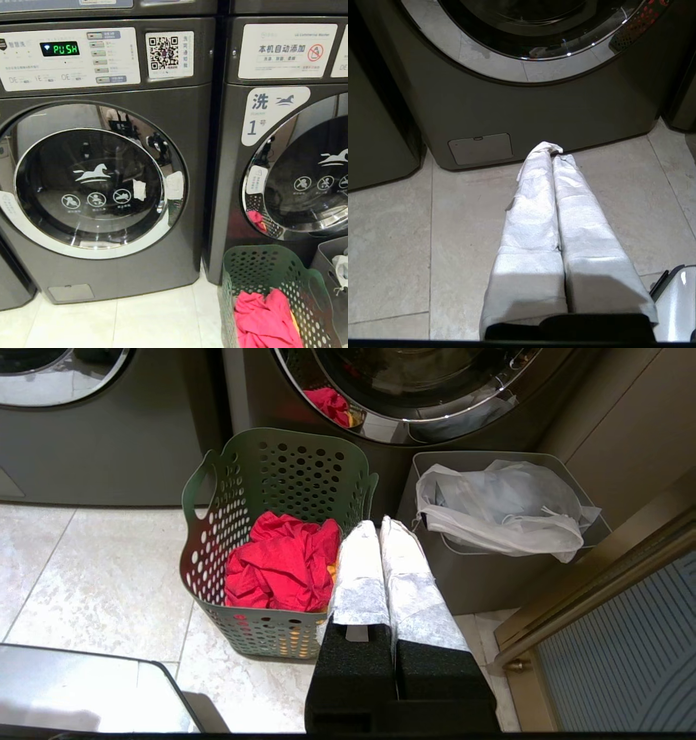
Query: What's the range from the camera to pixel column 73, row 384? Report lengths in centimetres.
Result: approx. 62.0 cm
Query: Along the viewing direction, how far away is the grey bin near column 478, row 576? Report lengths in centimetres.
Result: approx. 68.3 cm
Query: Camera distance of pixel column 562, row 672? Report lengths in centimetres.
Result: approx. 63.7 cm
